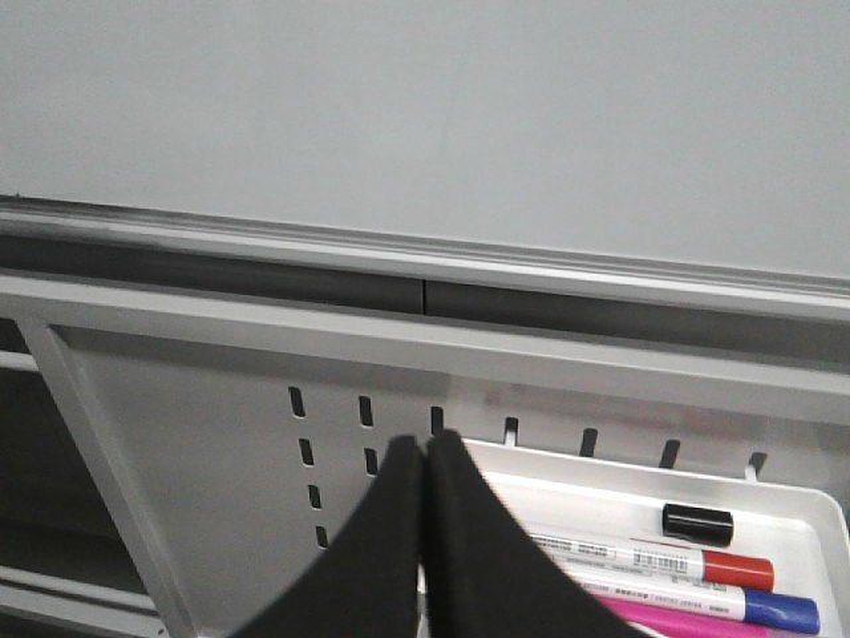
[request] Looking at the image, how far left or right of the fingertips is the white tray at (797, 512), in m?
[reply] right: 0.183 metres
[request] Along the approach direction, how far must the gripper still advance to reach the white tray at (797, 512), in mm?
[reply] 166 millimetres
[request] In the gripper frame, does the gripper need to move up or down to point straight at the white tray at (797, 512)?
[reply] down
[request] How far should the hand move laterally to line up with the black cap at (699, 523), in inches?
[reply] right: 5.3 inches
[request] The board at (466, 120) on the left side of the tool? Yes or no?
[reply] no
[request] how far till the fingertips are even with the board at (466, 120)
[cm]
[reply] 15.0 centimetres
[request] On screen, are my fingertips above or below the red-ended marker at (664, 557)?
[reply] above
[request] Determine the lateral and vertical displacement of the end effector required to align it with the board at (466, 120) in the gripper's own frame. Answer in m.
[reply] right: 0.015 metres / up: 0.050 metres
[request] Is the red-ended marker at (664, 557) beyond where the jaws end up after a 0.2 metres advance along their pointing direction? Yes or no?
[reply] no
